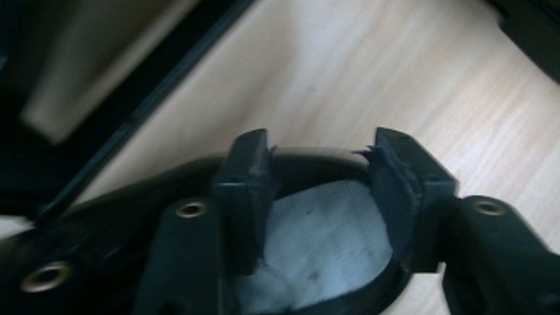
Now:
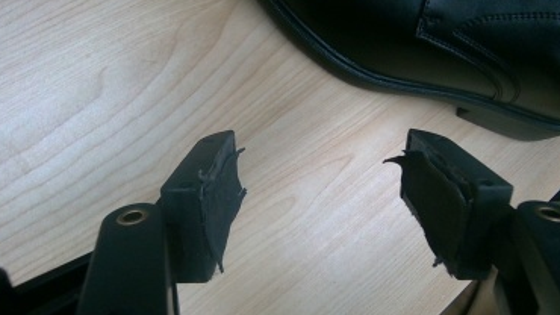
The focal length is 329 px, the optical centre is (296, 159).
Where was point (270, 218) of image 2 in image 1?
out of view
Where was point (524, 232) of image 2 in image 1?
on the gripper
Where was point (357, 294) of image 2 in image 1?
out of view
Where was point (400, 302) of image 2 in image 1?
out of view
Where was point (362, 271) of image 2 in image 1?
out of view
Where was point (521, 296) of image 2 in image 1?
on the gripper
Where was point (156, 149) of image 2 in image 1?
out of view
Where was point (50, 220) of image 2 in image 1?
out of view
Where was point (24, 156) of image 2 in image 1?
out of view
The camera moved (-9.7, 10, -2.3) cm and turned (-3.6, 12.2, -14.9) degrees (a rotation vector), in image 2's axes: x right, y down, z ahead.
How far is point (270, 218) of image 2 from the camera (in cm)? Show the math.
In image 1: out of view, so can't triangulate
Estimated depth ≈ 20.6 cm
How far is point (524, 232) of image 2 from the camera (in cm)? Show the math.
In image 1: it moves with the camera, so can't triangulate
Estimated depth ≈ 6.6 cm
